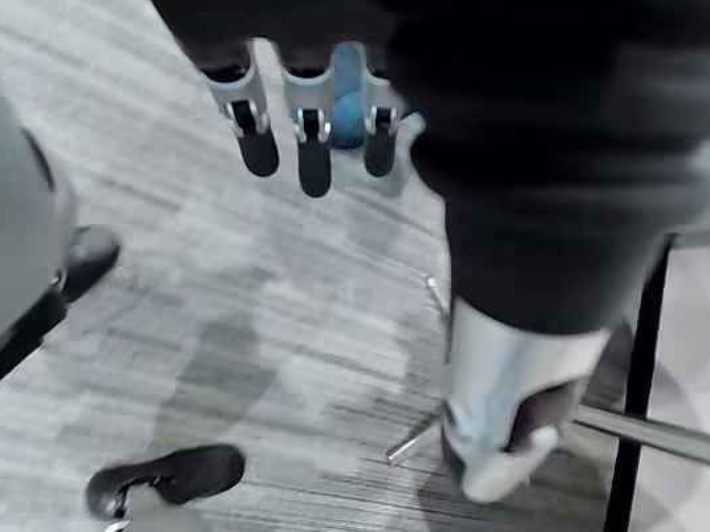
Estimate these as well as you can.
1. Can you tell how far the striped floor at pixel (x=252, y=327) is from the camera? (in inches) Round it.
24 inches.
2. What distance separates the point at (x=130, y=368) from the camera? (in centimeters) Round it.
53 centimeters.
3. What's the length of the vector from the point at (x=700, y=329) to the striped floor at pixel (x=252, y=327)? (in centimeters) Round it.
93 centimeters.
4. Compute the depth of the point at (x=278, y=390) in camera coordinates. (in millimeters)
608 millimeters.
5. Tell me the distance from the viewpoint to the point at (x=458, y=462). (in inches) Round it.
4 inches.
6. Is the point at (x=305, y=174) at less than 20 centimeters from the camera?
Yep.
